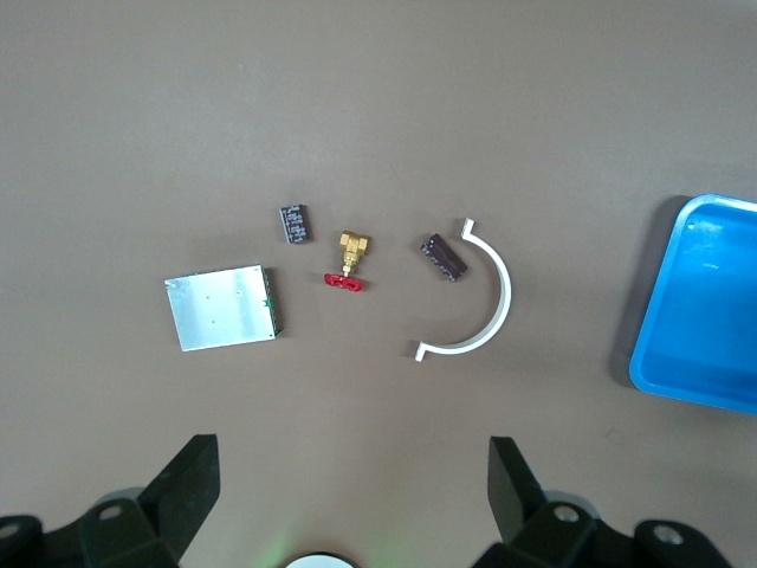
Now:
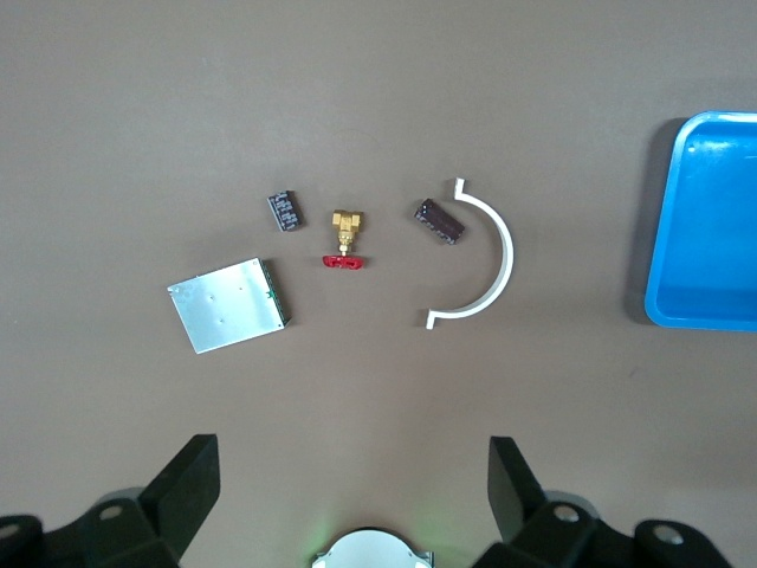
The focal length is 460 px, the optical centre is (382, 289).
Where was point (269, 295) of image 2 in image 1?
[265, 303]
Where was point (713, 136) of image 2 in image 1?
[712, 218]
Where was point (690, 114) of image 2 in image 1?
[694, 193]
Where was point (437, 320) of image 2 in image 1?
[426, 353]
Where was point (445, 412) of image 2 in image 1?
[420, 446]
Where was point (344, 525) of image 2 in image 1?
[301, 547]
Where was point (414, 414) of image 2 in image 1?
[389, 444]
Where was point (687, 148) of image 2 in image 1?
[687, 225]
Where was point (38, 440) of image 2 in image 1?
[0, 416]
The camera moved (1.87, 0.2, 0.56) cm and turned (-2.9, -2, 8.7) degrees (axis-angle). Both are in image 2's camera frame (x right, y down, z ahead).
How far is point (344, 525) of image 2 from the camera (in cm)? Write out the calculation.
In image 1: (301, 547)
Lens distortion: small
With the camera's turn undone = (301, 547) rotated by (2.9, 2, -8.7) degrees = (356, 524)
Disparity in x = 356 - 344 = 12 px
Pixels from centre = 356 - 382 = -26 px
Depth = (focal length * move right - pixels from centre * move ahead) / disparity = (460 * 1.87 - (-26) * 0.56) / 12 = (860.2 - (-14.56)) / 12 = 874.76 / 12 = 72.9 cm
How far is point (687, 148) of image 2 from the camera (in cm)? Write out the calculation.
In image 1: (687, 225)
Lens distortion: small
With the camera's turn undone = (687, 225) rotated by (2.9, 2, -8.7) degrees = (699, 151)
Disparity in x = 699 - 687 = 12 px
Pixels from centre = 699 - 382 = 317 px
Depth = (focal length * move right - pixels from centre * move ahead) / disparity = (460 * 1.87 - 317 * 0.56) / 12 = (860.2 - 177.52) / 12 = 682.68 / 12 = 56.9 cm
